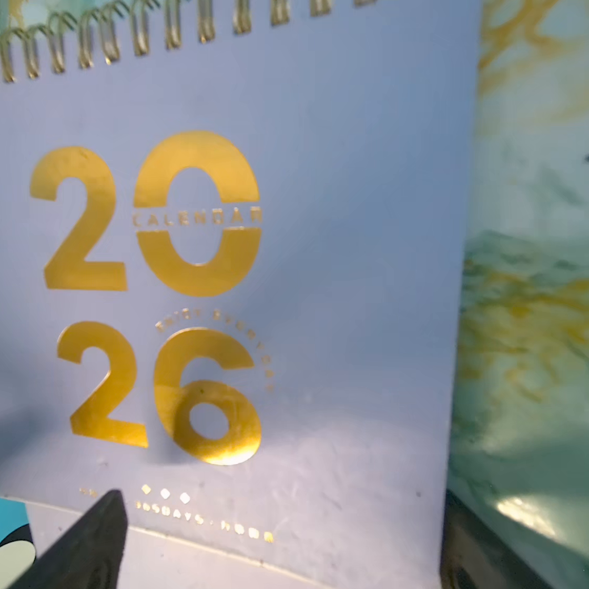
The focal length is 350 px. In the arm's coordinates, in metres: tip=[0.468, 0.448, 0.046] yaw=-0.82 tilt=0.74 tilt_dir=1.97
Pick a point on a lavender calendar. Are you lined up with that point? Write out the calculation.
Lavender calendar: pixel (316, 273)
Going straight down, the gripper lands at: (273, 506)
Gap right in the image ≈ 0.009 m
Gap up in the image ≈ 0.060 m
Image right, in the arm's axes = (cos(yaw), sin(yaw)) = (cos(-0.82), sin(-0.82)) = (0.682, -0.731)
Image up, in the arm's axes = (-sin(yaw), cos(yaw)) = (0.731, 0.682)
Move = gap right · image right + gap up · image up = 0.009 · (0.682, -0.731) + 0.060 · (0.731, 0.682) = (0.050, 0.034) m
New position = tip + move = (0.468, 0.448) + (0.050, 0.034) = (0.518, 0.482) m
Distance to move = √(0.050² + 0.034²) = 0.060 m
Lined up (within 0.02 m)? 0.060 ≥ 0.02, so no
